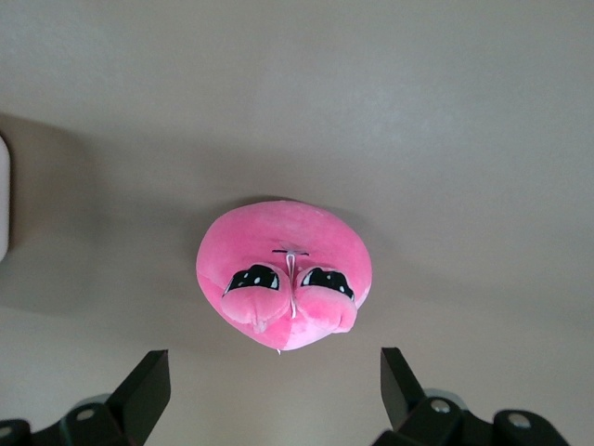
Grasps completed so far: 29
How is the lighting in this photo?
Dim, with soft shadows
Range to the point at (148, 332)? (in centimetres)
49.3
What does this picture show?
A pink plush toy with a sad-looking face lies on a plain pale surface, with black gripper fingers at the bottom of the view.
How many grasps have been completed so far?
So far, 29 grasps have been completed.
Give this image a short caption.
Pink plush toy below a gripper
